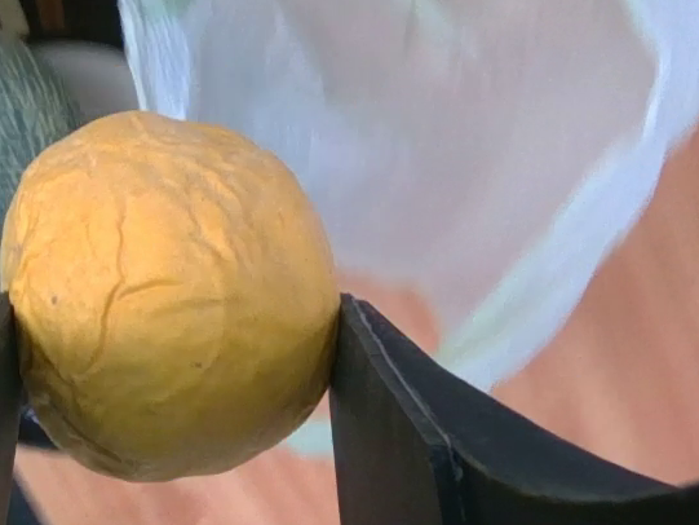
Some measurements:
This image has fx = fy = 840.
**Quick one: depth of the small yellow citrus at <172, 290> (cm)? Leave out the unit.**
12.1

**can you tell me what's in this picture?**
a dark gripper is holding a wrinkled, round yellow-orange fruit, with a thin whitish plastic bag behind it.

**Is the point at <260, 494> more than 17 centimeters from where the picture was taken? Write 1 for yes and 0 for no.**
1

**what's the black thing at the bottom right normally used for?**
it's part of a gripper, used for grabbing and holding things.

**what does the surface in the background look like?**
it's a pinkish-orange surface with faint streaks, a bit like wood grain.

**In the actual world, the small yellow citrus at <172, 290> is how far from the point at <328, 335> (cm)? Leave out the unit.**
2.9

